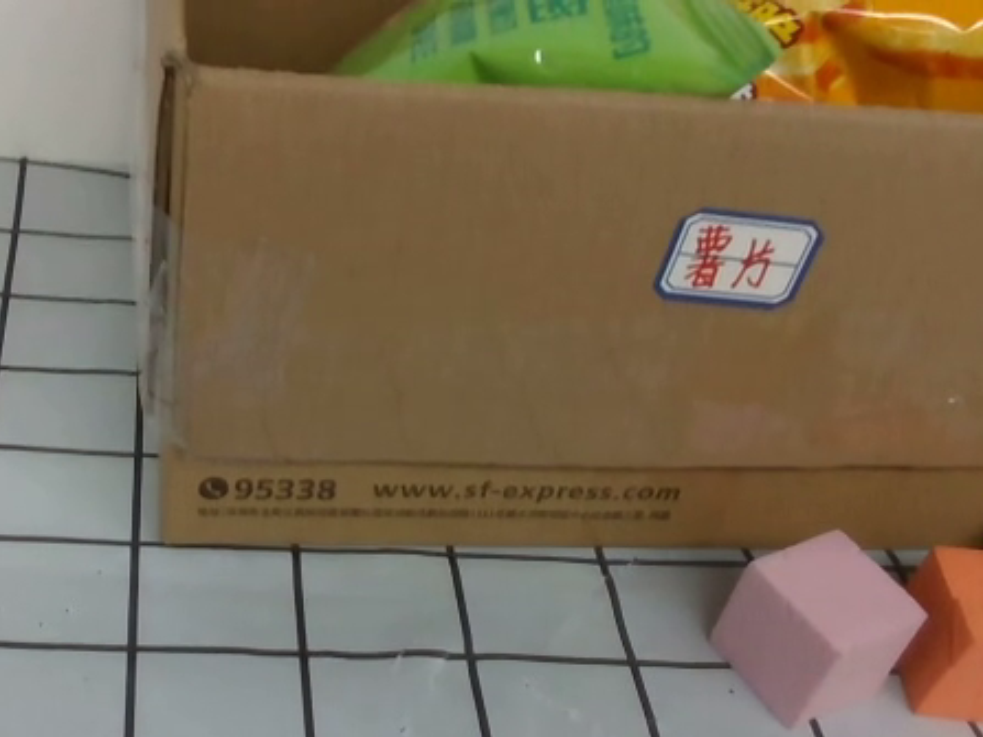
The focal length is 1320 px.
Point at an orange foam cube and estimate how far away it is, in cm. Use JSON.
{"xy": [955, 669], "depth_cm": 37.7}
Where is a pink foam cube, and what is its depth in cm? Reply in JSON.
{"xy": [819, 625], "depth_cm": 36.2}
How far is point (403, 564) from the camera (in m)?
0.41
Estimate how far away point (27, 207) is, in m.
0.52
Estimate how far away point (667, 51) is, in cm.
31.2
